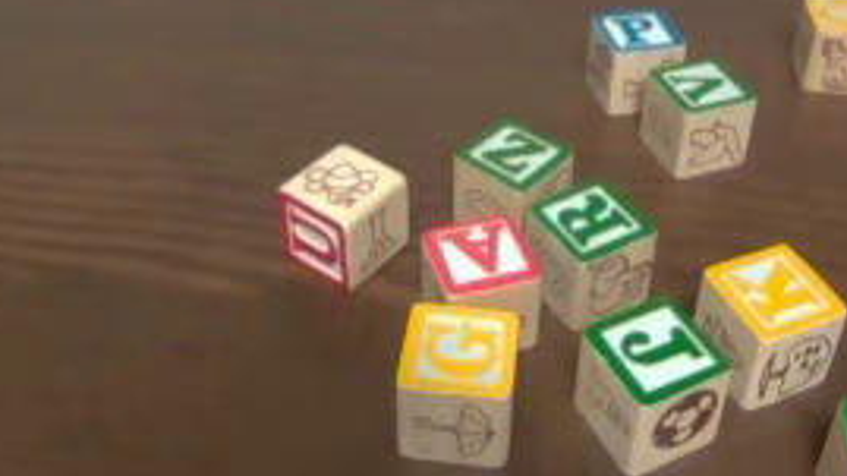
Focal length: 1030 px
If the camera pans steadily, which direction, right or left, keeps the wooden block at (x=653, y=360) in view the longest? right
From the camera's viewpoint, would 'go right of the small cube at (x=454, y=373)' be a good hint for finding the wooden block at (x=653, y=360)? yes
